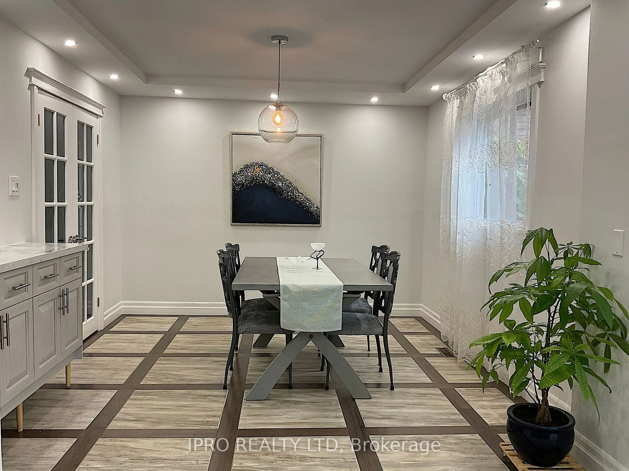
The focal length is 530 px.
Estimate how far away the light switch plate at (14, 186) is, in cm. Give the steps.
Endpoints: (13, 175), (14, 196)
True span ≈ 13.6 cm
Span in pixels = sqrt((14 - 13)^2 + (196 - 175)^2) = 21 px
Depth = focal length * true span / span in pixels = 530 * 13.6 / 21 = 343.2 cm
